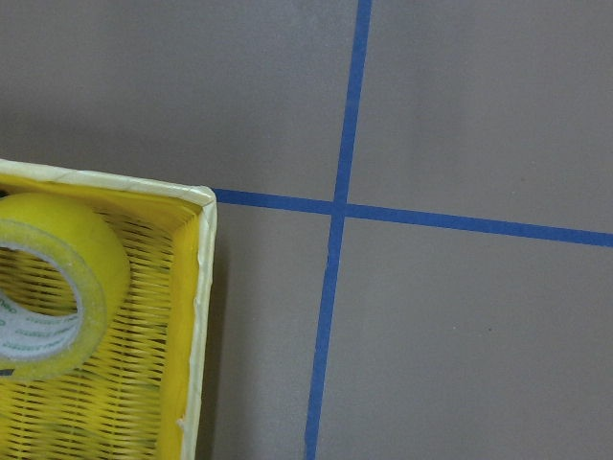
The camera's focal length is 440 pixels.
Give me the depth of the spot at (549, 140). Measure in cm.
Close to 33.2 cm.
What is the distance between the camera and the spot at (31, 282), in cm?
Its depth is about 33.0 cm.
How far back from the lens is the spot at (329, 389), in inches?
13.4 in or so.
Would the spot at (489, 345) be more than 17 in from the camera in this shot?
no
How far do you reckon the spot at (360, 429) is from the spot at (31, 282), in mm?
That's roughly 274 mm.
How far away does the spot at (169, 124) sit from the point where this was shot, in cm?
That's 33.0 cm.
